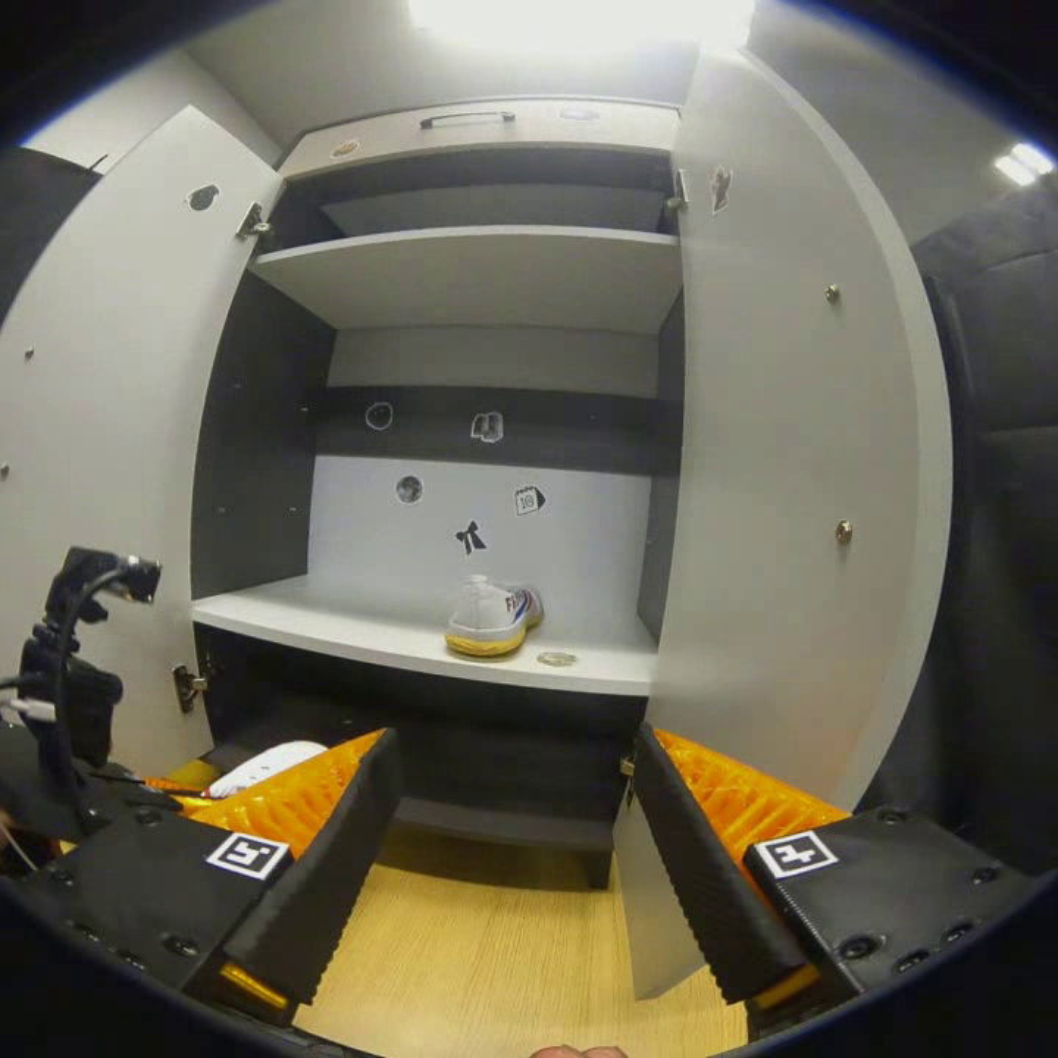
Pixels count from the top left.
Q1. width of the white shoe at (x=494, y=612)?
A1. ~0.070m

